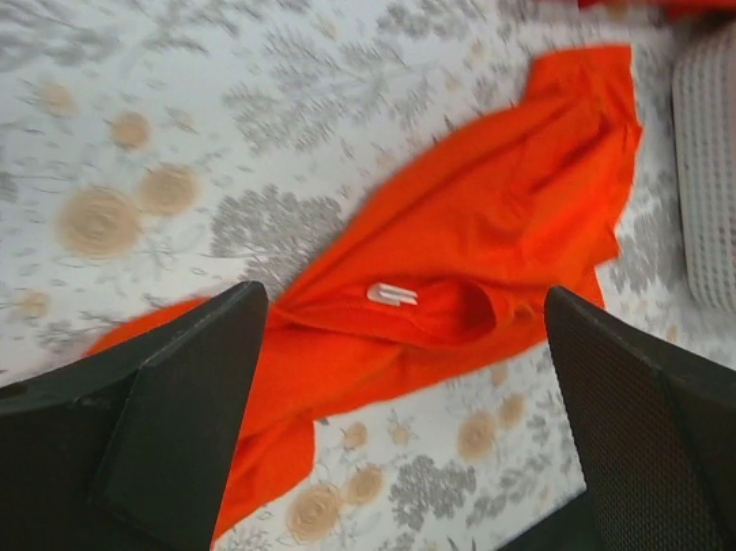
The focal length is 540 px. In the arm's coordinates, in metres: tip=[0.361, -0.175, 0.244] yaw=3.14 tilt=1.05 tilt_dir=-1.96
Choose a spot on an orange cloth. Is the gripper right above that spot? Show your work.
Orange cloth: pixel (505, 214)
Spot straight below the gripper: (214, 274)
Gap right in the image ~ 0.207 m
Gap up in the image ~ 0.044 m
Image right, in the arm's axes = (cos(yaw), sin(yaw)) = (cos(3.14), sin(3.14)) = (-1.000, 0.002)
Image up, in the arm's axes = (-sin(yaw), cos(yaw)) = (-0.002, -1.000)
Move = gap right * image right + gap up * image up = 0.207 * (-1.000, 0.002) + 0.044 * (-0.002, -1.000) = (-0.207, -0.044) m
New position = tip + move = (0.361, -0.175) + (-0.207, -0.044) = (0.154, -0.219) m
Length of the move = sqrt((-0.207)**2 + (-0.044)**2) = 0.212 m
Lined up (within 0.02 m)? 0.212 >= 0.02, so no
